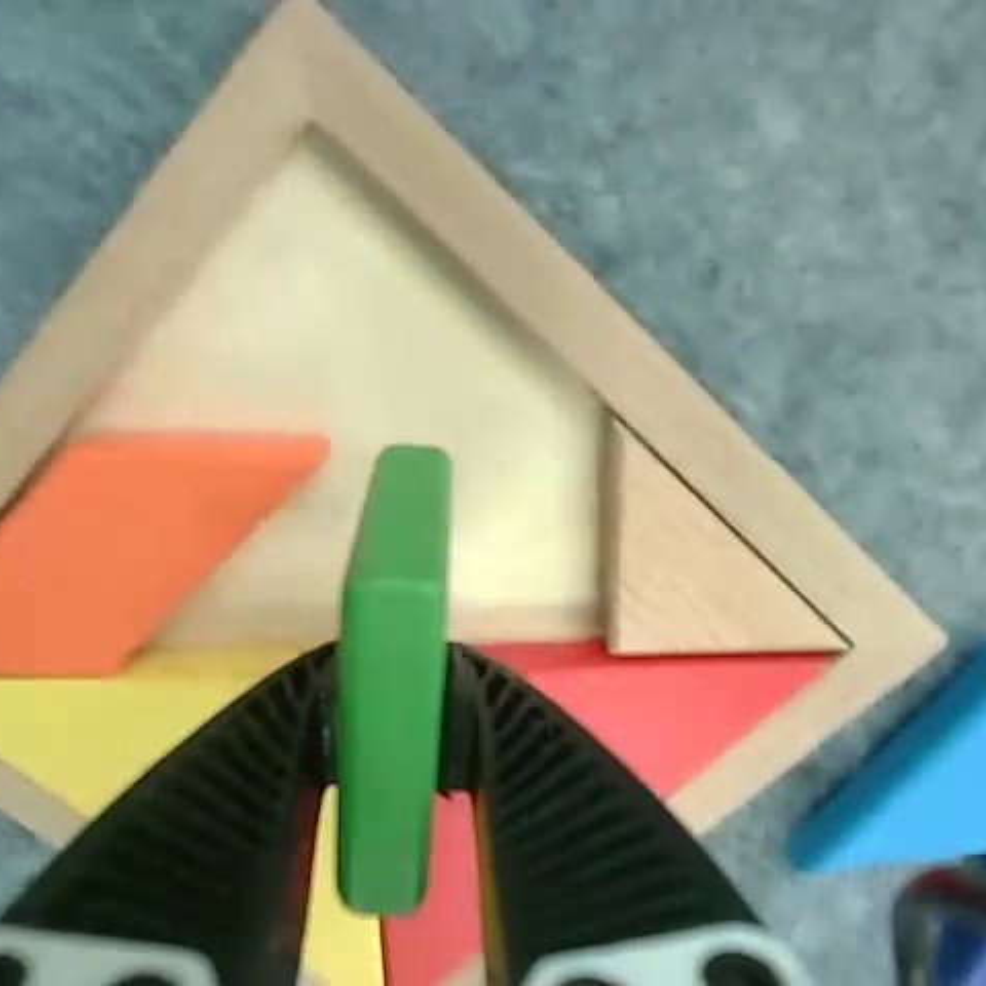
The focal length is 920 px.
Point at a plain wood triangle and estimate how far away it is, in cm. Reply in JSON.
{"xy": [685, 565], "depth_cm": 13.0}
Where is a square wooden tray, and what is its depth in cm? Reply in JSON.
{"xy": [584, 329], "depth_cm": 12.0}
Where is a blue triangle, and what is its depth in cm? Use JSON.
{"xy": [931, 773], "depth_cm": 14.2}
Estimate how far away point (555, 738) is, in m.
0.103
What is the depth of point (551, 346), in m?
0.121
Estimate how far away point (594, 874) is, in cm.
8.5
